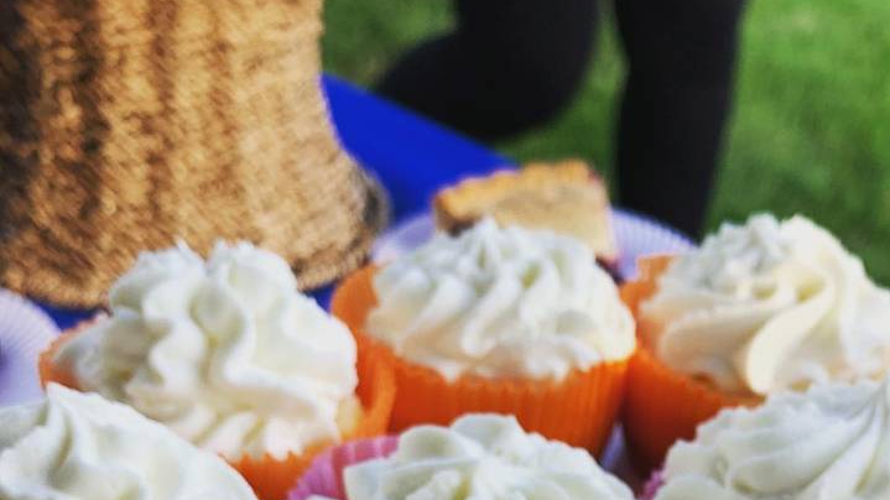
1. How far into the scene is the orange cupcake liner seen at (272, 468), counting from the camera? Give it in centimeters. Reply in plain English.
By my estimate, the orange cupcake liner seen at (272, 468) is 47.8 cm from the camera.
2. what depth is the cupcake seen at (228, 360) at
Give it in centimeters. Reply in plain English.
The distance from the camera to the cupcake seen at (228, 360) comes out to 48.6 cm.
